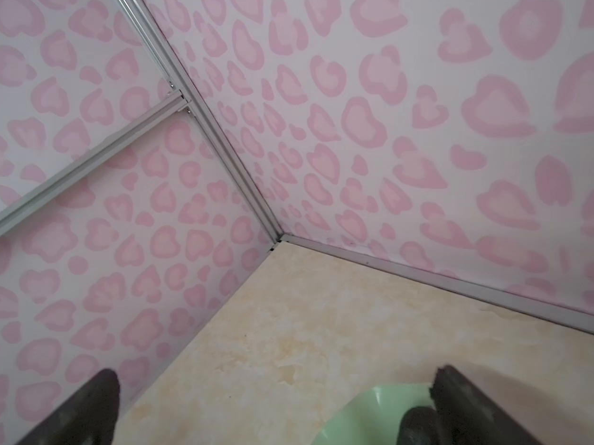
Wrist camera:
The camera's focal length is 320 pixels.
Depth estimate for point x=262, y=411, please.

Roughly 47.7 cm from the viewpoint.

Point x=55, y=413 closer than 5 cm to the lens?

no

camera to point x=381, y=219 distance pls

The camera is 53.8 cm from point x=381, y=219.

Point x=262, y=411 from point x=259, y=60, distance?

Roughly 49.2 cm.

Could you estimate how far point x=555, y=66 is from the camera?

Depth: 26.0 cm.

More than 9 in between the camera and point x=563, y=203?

yes

